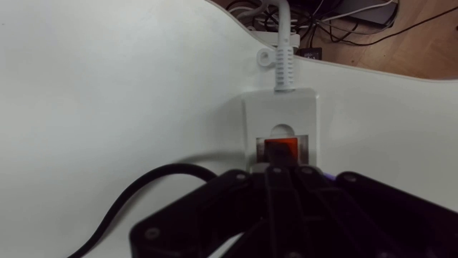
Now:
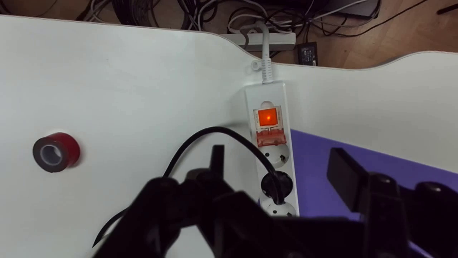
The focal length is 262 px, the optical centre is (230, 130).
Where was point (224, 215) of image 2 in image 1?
on the gripper
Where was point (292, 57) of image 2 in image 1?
hidden
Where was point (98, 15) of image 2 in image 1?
out of view
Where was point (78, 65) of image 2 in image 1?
out of view
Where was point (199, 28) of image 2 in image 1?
hidden
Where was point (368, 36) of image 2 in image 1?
[379, 46]
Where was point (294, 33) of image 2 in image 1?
[298, 35]
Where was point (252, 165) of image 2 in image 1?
hidden
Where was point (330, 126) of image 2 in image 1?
[377, 170]
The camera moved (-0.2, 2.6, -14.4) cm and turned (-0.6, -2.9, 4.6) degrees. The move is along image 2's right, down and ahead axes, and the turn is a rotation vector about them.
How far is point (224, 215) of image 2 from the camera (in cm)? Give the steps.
In image 1: it moves with the camera, so can't triangulate
Depth ≈ 9.4 cm
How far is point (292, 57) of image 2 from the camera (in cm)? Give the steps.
In image 1: hidden, so can't triangulate
Depth ≈ 104.7 cm
